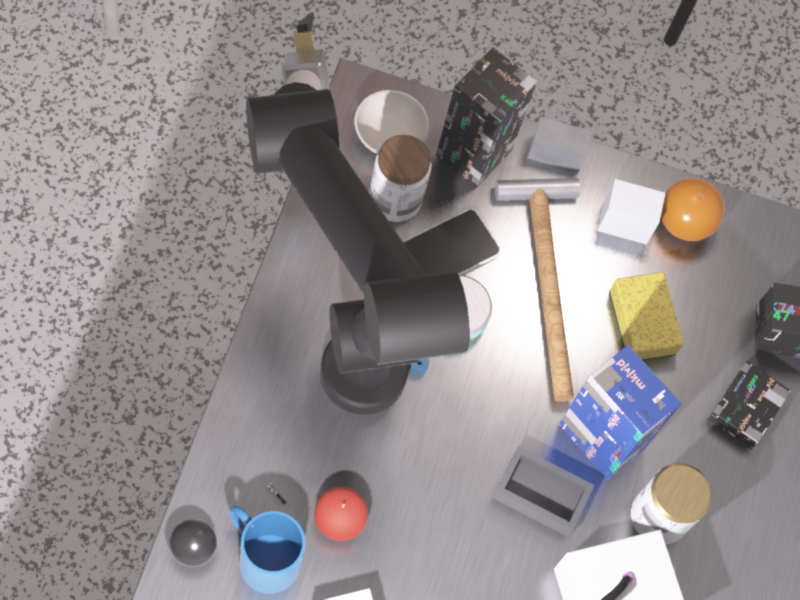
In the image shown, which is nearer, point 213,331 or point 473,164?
point 473,164

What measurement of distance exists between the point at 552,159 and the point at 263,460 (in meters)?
0.566

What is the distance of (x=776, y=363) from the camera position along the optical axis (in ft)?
7.082

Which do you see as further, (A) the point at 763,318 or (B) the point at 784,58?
(B) the point at 784,58

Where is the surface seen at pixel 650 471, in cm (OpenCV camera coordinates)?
(31.5, 21.5, 208.4)

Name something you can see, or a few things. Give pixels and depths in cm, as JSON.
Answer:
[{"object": "block", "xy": [631, 211], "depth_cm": 214.5}, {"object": "jar", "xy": [400, 177], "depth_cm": 206.8}]

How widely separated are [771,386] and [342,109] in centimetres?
67.2

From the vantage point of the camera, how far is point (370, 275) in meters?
1.673

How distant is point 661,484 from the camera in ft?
6.437

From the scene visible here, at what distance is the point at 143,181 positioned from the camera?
3138mm

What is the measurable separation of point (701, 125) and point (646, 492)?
1484 millimetres

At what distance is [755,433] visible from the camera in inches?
82.15

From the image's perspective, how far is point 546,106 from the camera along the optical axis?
3.295 meters

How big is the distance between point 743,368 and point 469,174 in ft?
1.432

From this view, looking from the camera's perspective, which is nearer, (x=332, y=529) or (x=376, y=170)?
(x=332, y=529)

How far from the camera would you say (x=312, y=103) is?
1.799m

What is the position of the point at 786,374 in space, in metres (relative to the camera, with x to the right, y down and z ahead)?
(0.502, 0.097, 2.154)

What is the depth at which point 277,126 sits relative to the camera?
1.785 m
